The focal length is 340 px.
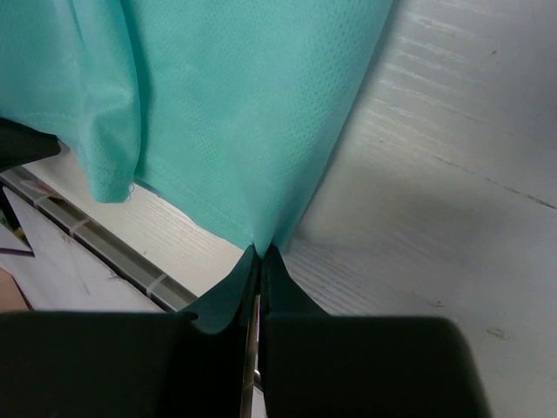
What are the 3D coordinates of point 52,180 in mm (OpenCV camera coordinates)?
(-178, -26, 265)

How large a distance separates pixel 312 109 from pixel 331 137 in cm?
1.2

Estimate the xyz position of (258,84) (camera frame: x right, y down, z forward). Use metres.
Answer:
(-0.007, -0.043, 0.114)

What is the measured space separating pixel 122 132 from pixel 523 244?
6.24 inches

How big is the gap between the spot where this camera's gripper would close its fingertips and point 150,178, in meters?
0.07

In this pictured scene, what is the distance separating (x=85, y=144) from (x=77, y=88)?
0.04m

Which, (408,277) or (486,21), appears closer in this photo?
(486,21)

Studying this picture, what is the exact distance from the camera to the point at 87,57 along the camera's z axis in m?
0.15

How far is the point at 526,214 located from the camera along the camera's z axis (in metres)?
0.09

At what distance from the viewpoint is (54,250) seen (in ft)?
1.11

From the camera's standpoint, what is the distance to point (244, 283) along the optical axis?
0.10 m

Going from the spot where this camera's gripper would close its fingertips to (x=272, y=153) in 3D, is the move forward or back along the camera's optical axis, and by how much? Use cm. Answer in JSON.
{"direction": "back", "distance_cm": 3.1}

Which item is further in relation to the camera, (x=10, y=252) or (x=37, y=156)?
(x=10, y=252)

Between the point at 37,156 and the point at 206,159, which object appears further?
the point at 37,156

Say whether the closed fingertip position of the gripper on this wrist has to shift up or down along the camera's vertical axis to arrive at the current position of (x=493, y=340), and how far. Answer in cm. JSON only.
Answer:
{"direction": "down", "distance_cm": 2.8}

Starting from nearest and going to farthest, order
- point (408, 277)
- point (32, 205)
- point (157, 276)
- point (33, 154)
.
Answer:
1. point (408, 277)
2. point (33, 154)
3. point (157, 276)
4. point (32, 205)

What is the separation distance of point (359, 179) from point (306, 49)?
0.04 meters

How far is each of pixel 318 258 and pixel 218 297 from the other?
2.70 inches

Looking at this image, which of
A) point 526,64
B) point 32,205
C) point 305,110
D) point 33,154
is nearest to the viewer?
point 526,64

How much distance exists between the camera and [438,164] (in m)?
0.10

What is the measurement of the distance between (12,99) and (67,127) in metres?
0.04

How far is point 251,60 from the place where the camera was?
0.11 meters

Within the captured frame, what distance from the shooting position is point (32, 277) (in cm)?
47.4

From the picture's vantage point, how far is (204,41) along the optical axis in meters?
0.12

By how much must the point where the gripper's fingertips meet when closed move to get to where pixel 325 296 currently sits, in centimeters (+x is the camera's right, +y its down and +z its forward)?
(2.8, 2.1, 0.8)

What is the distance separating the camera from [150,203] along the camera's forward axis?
20.1 centimetres

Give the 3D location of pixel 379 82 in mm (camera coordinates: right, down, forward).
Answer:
(29, -38, 98)
